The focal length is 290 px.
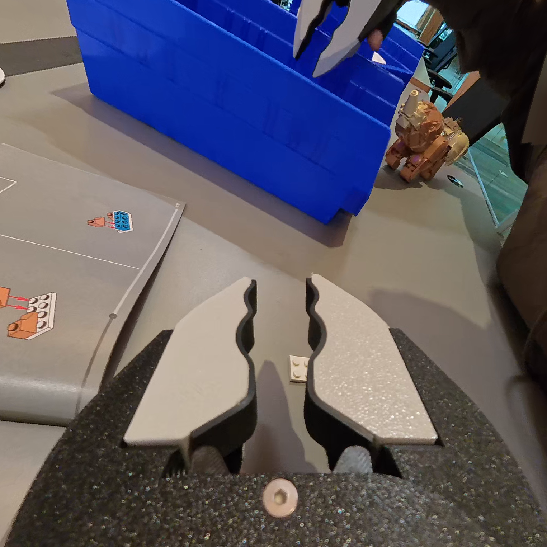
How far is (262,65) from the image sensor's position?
0.226m

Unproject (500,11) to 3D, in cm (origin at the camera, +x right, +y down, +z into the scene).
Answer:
(24.6, -27.9, 33.4)

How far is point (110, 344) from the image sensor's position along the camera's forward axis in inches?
5.00

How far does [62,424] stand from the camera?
119mm

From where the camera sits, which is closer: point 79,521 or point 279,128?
point 79,521

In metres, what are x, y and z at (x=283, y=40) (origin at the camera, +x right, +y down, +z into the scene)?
(0.014, -0.285, 0.390)

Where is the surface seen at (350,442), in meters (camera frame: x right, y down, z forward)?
(0.018, 0.040, 0.063)

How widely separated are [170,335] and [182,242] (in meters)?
0.140

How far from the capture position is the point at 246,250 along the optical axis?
0.779 ft

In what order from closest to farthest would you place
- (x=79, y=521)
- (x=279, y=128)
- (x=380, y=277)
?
(x=79, y=521)
(x=279, y=128)
(x=380, y=277)

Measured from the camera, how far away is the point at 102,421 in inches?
2.53

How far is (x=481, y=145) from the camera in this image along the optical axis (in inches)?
162.62

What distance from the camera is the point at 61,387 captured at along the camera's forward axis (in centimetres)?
11.6

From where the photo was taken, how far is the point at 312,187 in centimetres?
27.7

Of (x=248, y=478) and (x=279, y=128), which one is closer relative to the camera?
(x=248, y=478)

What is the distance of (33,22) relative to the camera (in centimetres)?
36.3

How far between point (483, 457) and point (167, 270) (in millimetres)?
189

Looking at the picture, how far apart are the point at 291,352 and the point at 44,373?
12.7 cm

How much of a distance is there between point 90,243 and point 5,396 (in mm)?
93

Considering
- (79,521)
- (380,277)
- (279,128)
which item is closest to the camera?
(79,521)

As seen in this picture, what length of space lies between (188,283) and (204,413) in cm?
14.0

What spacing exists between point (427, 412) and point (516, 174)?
504 mm

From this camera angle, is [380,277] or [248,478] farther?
[380,277]
